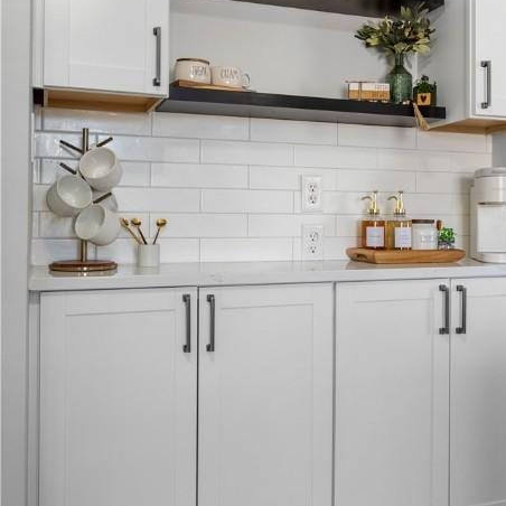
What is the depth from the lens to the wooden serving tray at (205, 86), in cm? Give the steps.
Opposite edges: (171, 83), (249, 91)
True span across the line of sight ≈ 26.1 cm
Span in pixels = √((249 - 171)² + (91 - 83)²) = 78 px
Focal length ≈ 640 px
Distance from the camera = focal length × true span / span in pixels = 640 × 26.1 / 78 = 214.2 cm
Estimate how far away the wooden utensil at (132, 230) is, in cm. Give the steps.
Opposite edges: (120, 218), (144, 244)
True span across the line of sight ≈ 12.1 cm
Span in pixels = √((144 - 120)² + (244 - 218)²) = 35 px
Distance from the camera = focal length × true span / span in pixels = 640 × 12.1 / 35 = 221.3 cm
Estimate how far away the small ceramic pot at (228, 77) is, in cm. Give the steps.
Opposite edges: (211, 76), (250, 79)
True span across the line of sight ≈ 13.3 cm
Span in pixels = √((250 - 211)² + (79 - 76)²) = 39 px
Distance from the camera = focal length × true span / span in pixels = 640 × 13.3 / 39 = 218.3 cm
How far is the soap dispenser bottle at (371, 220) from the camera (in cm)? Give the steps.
Opposite edges: (373, 192), (372, 249)
True span across the line of sight ≈ 22.2 cm
Span in pixels = √((373 - 372)² + (249 - 192)²) = 57 px
Distance from the camera = focal length × true span / span in pixels = 640 × 22.2 / 57 = 249.3 cm
